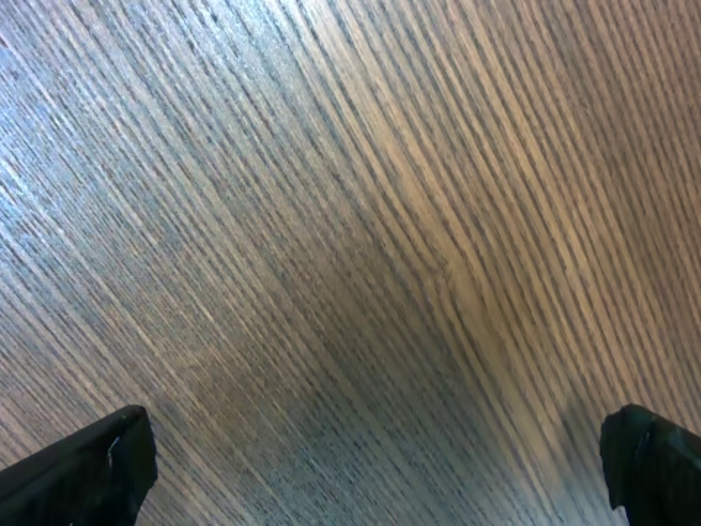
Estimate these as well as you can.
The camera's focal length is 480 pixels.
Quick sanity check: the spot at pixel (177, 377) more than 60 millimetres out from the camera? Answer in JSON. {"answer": true}
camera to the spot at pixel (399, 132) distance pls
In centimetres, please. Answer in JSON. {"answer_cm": 10.1}
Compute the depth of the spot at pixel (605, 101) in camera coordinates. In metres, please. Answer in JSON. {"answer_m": 0.100}
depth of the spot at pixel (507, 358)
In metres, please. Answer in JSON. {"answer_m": 0.113}
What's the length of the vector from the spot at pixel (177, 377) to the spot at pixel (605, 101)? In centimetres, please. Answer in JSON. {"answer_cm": 11.5}
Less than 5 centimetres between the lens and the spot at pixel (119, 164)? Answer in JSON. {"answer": false}
